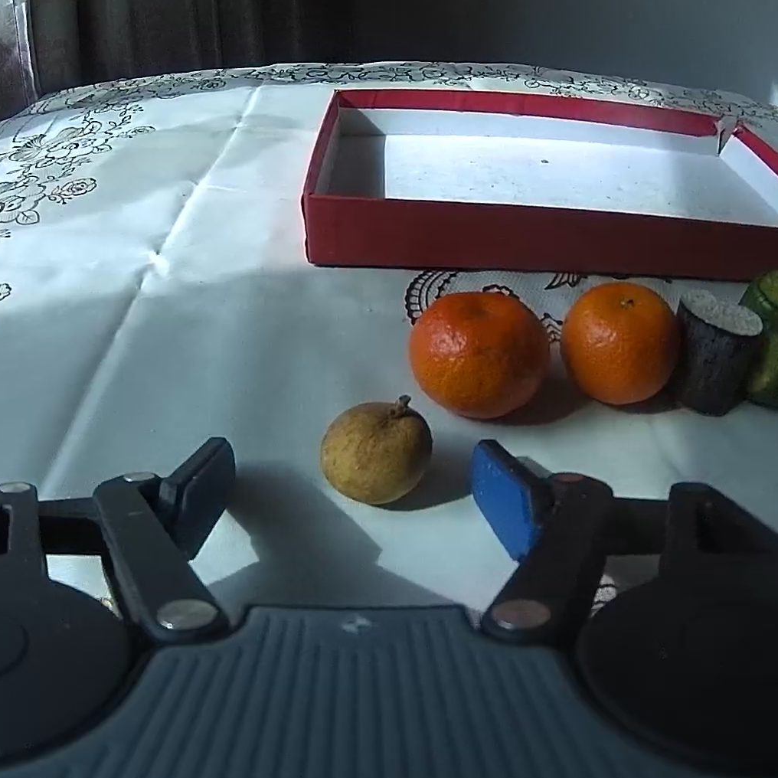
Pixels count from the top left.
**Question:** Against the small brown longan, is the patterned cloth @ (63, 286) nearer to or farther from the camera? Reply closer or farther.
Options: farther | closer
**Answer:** farther

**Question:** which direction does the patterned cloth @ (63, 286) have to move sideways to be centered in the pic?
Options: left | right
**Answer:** right

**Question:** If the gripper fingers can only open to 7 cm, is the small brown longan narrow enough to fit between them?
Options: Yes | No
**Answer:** Yes

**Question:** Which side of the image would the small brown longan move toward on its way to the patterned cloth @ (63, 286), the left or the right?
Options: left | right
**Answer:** left

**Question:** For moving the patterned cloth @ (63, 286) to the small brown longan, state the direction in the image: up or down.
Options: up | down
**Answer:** down

